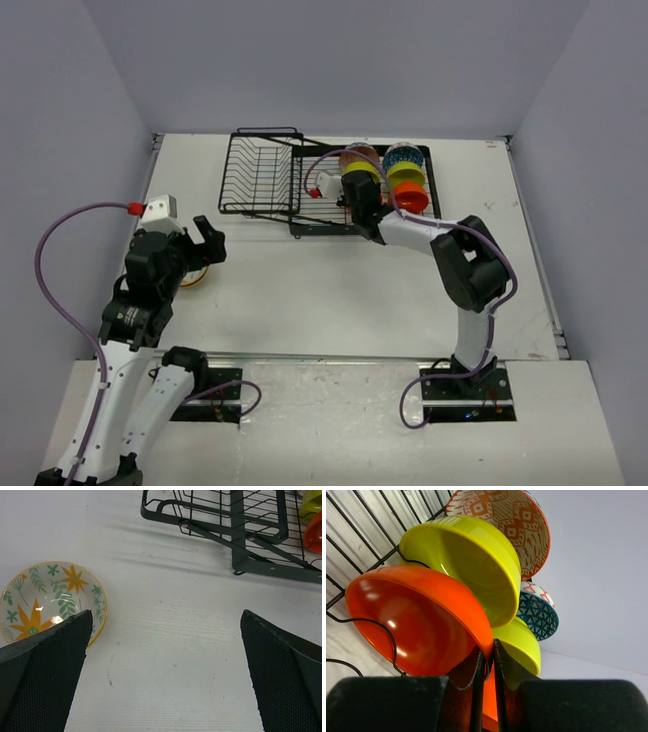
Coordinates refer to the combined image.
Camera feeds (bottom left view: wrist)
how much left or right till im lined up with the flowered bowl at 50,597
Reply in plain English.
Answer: That's 166 mm to the left.
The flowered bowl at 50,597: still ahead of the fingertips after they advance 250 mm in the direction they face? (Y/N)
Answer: N.
